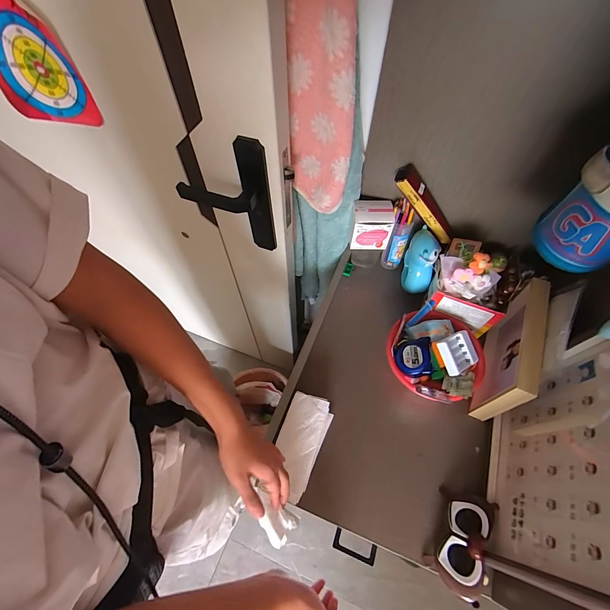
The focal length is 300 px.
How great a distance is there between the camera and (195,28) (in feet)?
1.14

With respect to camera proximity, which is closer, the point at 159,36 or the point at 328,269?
the point at 159,36

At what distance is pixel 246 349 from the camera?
122.7 cm

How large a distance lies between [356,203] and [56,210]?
19.45 inches

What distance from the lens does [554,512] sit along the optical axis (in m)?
0.37

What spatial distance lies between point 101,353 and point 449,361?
508mm

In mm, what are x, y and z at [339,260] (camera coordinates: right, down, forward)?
(79, -103, 702)

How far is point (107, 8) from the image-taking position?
1.220 feet

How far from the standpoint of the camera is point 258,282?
74.6cm

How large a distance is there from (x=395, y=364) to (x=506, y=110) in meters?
0.44

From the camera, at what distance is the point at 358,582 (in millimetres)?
921

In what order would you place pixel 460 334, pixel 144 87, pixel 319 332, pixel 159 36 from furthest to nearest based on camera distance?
pixel 319 332
pixel 460 334
pixel 144 87
pixel 159 36

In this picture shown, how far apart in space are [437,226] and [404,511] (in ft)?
1.67

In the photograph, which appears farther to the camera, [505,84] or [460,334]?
[460,334]

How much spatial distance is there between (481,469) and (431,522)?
12.2 centimetres

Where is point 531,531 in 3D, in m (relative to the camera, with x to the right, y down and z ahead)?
(0.290, 0.289, 0.390)

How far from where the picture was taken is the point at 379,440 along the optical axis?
550 mm

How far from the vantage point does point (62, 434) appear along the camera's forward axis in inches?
9.78

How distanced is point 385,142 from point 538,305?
38.4 cm

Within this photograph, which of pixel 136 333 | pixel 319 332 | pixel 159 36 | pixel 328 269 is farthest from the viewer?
pixel 328 269

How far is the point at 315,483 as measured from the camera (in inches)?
20.12

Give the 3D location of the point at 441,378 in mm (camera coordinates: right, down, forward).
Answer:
(244, 131, 543)

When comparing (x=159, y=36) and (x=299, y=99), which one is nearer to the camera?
(x=159, y=36)
